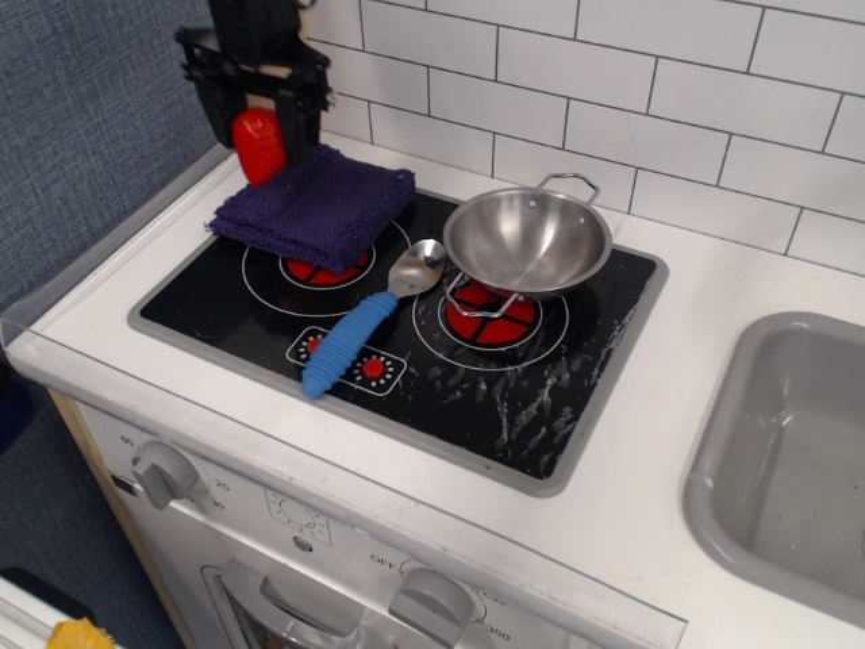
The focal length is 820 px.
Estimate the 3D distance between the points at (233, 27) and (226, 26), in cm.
0.5
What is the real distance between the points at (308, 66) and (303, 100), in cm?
2.3
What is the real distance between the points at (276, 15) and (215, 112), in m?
0.072
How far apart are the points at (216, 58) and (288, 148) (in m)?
0.067
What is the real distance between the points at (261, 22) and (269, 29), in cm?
0.9
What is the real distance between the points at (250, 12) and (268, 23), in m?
0.017
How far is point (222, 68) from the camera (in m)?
0.488
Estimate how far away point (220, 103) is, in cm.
49.4
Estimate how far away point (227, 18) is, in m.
0.446
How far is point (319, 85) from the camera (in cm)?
45.9
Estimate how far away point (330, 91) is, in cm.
46.4
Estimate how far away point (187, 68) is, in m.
0.492
